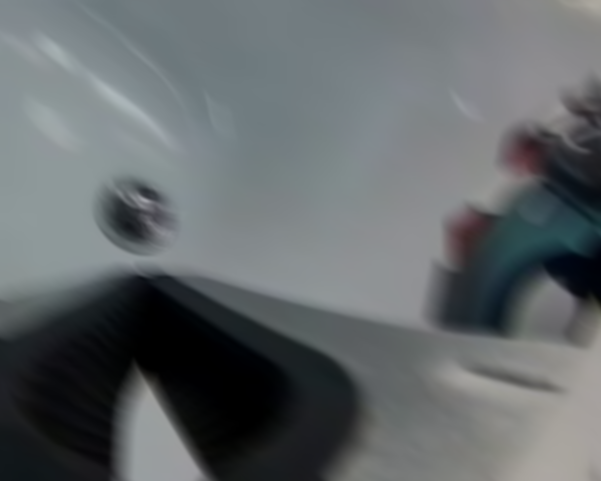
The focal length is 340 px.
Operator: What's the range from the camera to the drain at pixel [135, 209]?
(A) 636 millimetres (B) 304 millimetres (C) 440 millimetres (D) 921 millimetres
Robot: B
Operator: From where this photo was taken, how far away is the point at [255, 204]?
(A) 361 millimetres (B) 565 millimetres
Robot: A
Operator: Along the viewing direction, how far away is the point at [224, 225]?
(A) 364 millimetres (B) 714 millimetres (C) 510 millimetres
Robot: A
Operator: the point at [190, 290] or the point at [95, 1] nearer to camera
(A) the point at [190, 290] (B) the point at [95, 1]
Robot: A
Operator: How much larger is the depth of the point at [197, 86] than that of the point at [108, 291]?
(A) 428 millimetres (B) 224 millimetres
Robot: B
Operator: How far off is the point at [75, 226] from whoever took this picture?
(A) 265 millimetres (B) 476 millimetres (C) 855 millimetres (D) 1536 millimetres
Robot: A
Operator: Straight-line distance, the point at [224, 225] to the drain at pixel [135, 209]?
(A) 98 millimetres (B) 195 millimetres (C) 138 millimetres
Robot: A
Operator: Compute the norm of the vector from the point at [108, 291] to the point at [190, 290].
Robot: 25 millimetres
